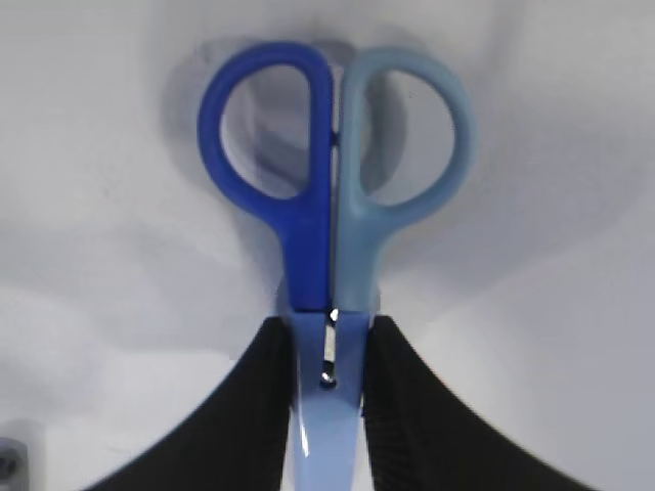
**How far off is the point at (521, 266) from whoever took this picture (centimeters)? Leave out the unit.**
12.3

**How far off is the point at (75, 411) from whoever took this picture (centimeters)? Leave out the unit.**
13.5

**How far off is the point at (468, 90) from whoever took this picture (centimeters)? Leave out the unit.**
10.7

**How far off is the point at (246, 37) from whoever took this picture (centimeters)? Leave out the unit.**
10.2

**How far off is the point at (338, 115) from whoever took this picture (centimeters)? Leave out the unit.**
10.5

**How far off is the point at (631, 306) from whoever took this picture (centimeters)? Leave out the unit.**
12.9

